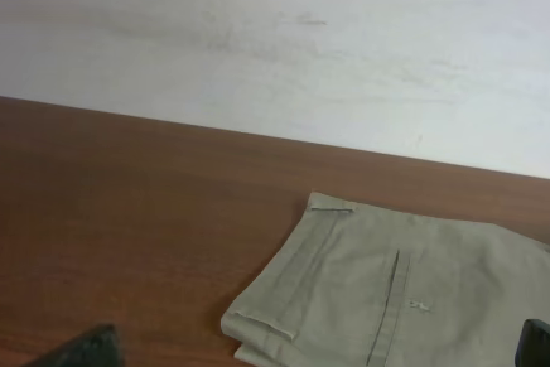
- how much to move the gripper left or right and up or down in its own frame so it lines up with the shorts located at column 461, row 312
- right by 12.0 centimeters, down by 17.4 centimeters
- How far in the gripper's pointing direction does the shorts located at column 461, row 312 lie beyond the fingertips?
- about 20.8 centimeters
